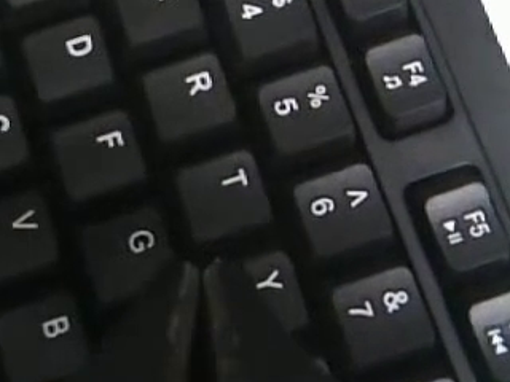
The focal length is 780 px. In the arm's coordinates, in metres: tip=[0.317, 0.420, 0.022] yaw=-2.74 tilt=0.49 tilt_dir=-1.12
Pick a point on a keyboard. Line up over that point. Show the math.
Keyboard: at (58, 43)
Where the gripper would land: (199, 349)
Gap right in the image ≈ -0.026 m
Gap up in the image ≈ 0.053 m
Image right, in the arm's axes = (cos(yaw), sin(yaw)) = (cos(-2.74), sin(-2.74)) = (-0.920, -0.391)
Image up, in the arm's axes = (-sin(yaw), cos(yaw)) = (0.391, -0.920)
Move = gap right × image right + gap up × image up = -0.026 × (-0.920, -0.391) + 0.053 × (0.391, -0.920) = (0.045, -0.039) m
New position = tip + move = (0.317, 0.420) + (0.045, -0.039) = (0.362, 0.381) m
Distance to move = √(0.045² + (-0.039)²) = 0.060 m
Lined up already (within 0.02 m)? 0.060 ≥ 0.02, so no
